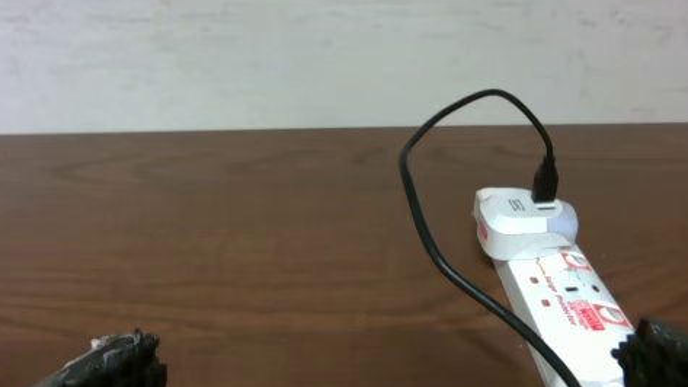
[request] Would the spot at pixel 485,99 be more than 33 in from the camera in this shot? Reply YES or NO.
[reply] NO
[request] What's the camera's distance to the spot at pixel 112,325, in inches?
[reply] 13.3 in
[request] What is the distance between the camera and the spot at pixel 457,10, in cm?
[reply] 54.7 cm
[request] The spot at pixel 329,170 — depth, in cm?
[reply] 52.2 cm
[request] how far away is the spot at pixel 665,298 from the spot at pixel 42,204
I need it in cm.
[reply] 56.2 cm
